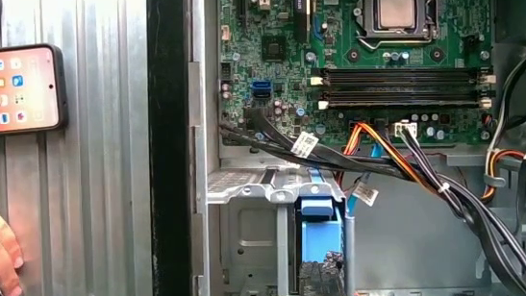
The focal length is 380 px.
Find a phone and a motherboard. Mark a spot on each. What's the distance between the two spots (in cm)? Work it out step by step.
Phone: pixel (28, 102), depth ≈ 34.4 cm
Motherboard: pixel (355, 4), depth ≈ 34.0 cm
Difference across the image ≈ 31.0 cm
Depth difference = 34.4 - 34.0 = 0.4 cm
Total distance = √(difference across the image² + depth difference²) = √(31.0² + 0.4²) = 31.0 cm
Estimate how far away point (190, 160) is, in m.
0.189
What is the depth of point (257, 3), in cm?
33.6
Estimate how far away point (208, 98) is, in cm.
30.9
